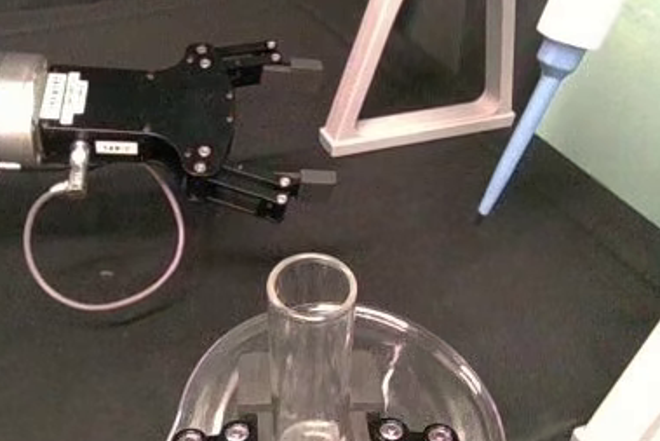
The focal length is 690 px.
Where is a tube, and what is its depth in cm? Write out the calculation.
Pixel: (312, 286)
Endpoints: (272, 383), (349, 383)
Apparent span = 349 - 272 = 77 px
Physical span ~ 1.7 cm
Depth = focal length * physical span / apparent span = 690 * 1.7 / 77 = 15.2 cm
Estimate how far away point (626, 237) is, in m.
0.459
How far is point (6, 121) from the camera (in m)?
0.327
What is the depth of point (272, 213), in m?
0.347
